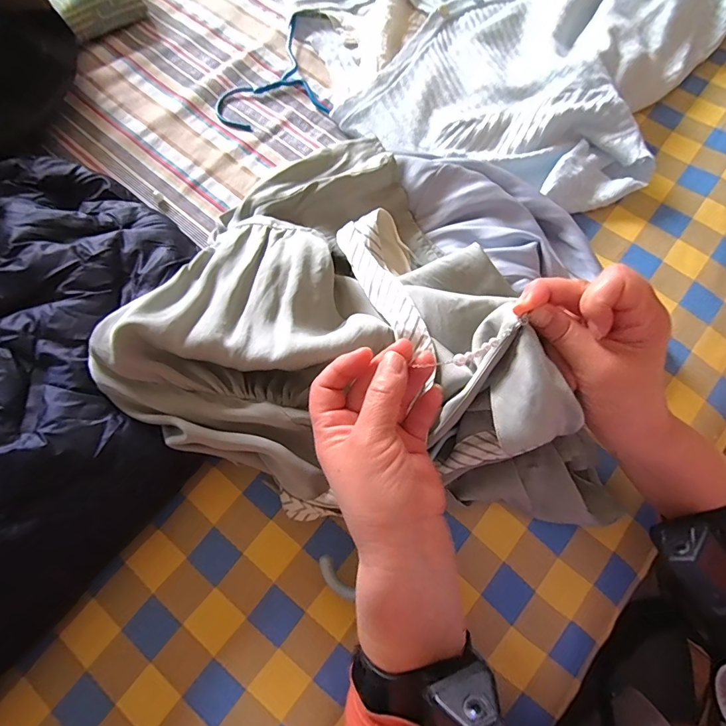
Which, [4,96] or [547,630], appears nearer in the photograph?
[547,630]

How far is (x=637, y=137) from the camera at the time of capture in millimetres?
407

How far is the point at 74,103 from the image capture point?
18.40 inches

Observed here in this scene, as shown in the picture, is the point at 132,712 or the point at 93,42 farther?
the point at 93,42

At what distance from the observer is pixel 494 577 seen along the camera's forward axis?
1.073ft

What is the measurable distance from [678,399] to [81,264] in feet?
1.632

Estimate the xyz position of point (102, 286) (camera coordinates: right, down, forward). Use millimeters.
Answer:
(-197, -58, 321)

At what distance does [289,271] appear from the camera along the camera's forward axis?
32.2cm

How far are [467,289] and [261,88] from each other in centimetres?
33.9

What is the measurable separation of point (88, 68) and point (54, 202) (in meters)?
0.229

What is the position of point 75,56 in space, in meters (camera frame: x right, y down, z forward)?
(-0.320, -0.342, 0.473)

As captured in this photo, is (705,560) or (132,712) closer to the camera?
(705,560)

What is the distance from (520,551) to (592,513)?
0.062 meters

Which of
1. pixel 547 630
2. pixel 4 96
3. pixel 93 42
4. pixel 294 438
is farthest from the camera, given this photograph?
pixel 93 42

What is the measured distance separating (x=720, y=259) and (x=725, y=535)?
10.54 inches

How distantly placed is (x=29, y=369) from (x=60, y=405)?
0.127 feet

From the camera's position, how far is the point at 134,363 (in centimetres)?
27.1

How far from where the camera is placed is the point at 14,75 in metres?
0.444

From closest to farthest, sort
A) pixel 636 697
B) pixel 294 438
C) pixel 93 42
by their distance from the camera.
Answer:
1. pixel 294 438
2. pixel 636 697
3. pixel 93 42

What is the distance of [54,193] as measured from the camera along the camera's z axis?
0.374 m

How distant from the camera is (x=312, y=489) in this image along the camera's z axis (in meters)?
0.282

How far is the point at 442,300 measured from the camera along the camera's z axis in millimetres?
323

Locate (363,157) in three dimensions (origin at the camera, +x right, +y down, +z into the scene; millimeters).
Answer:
(0, -189, 390)
